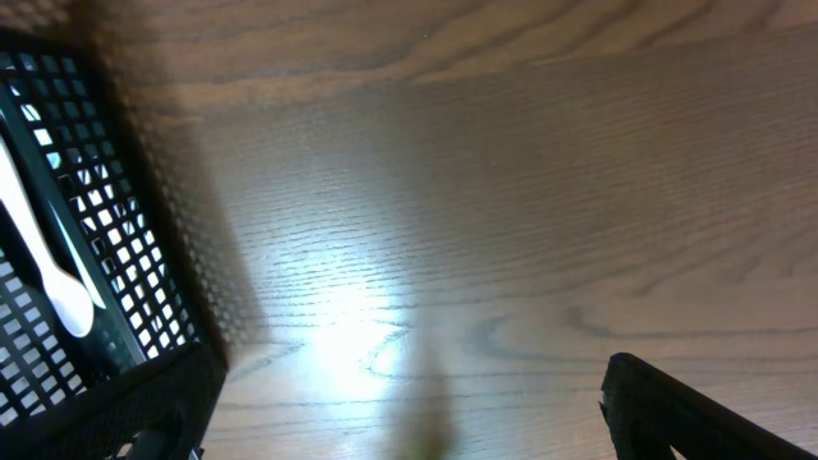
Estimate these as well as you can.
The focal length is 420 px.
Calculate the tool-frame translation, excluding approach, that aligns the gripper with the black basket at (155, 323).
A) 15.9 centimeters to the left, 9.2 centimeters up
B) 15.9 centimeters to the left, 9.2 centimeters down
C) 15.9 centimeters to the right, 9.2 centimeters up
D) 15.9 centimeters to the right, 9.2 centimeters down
B
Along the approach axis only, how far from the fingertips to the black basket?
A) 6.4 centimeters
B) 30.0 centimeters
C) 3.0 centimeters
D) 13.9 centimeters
D
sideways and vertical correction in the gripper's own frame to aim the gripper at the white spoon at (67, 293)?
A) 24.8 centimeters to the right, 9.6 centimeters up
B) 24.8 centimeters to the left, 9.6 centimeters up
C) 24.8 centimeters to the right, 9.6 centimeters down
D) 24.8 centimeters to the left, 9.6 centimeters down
D
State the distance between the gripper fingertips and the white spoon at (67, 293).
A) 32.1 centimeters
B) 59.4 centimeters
A
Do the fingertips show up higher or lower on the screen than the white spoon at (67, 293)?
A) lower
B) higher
A
